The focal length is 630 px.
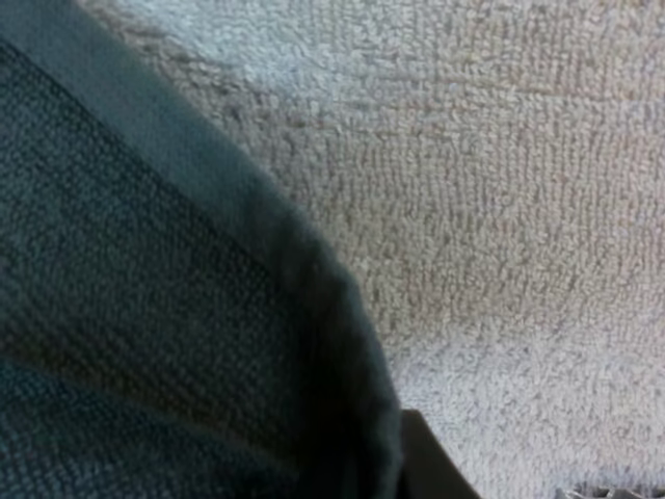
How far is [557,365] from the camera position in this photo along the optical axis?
7.04 inches

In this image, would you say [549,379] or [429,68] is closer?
[429,68]

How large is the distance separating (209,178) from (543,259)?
87 millimetres

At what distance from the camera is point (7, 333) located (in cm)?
12.7

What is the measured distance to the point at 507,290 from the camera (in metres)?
0.167

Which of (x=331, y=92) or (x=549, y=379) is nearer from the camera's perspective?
(x=331, y=92)

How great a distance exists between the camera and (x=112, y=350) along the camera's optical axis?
132mm

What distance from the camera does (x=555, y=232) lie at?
16.1 centimetres

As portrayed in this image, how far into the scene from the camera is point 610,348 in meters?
0.179

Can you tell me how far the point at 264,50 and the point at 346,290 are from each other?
0.055 m

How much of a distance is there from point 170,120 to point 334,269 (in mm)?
47

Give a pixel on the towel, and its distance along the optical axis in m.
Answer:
[157, 312], 0.134 m

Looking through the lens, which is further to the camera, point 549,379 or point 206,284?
point 549,379

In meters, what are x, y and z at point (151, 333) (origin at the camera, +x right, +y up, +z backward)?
(-0.040, -0.016, -0.134)

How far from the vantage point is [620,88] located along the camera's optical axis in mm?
146

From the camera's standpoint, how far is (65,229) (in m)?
0.128

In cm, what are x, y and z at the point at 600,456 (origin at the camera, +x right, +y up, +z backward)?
(8.1, -6.1, -19.8)

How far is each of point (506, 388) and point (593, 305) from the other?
0.110 ft
